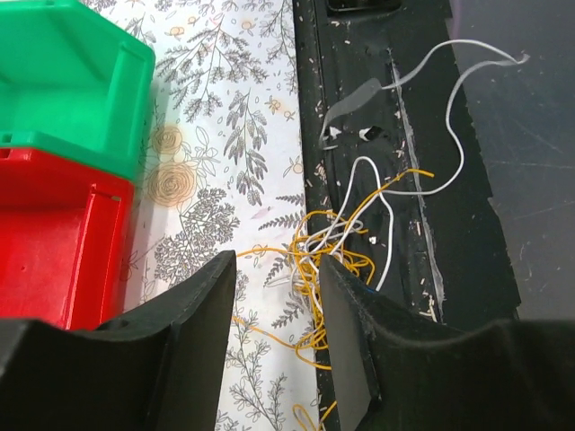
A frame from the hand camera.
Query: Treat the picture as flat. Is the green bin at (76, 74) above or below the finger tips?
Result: In the picture, the green bin at (76, 74) is above the finger tips.
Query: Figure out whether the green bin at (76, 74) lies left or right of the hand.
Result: Should be left.
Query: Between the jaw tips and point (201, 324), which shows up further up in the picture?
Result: The jaw tips are further up in the picture.
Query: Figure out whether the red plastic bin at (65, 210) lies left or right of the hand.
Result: Should be left.
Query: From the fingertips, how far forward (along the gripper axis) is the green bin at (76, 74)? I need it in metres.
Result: Around 0.210 metres to go.
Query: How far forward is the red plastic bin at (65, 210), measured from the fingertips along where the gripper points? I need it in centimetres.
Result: Still 10.1 centimetres.
